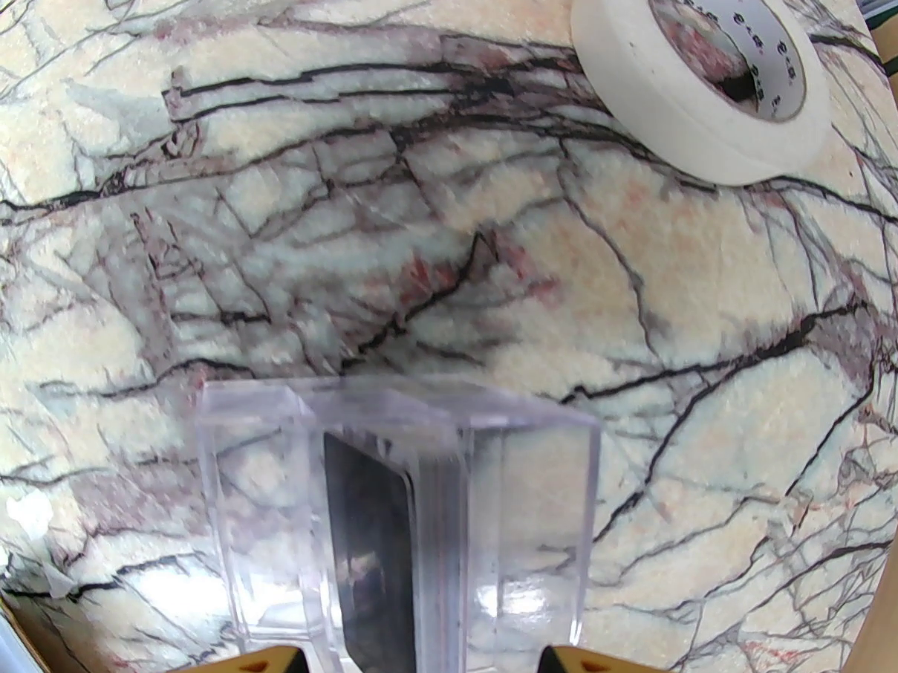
Q: gripper has to go right for the white tape roll?
A: Yes.
Q: The box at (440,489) relative to the end effector axis, up/down, as seen from the wrist camera in millimetres? A rough figure will do.
A: 16 up
Q: What is the up/down distance the TCP must travel in the tool frame to align with the white tape roll in millimetres? A rough figure will do.
A: 124 up
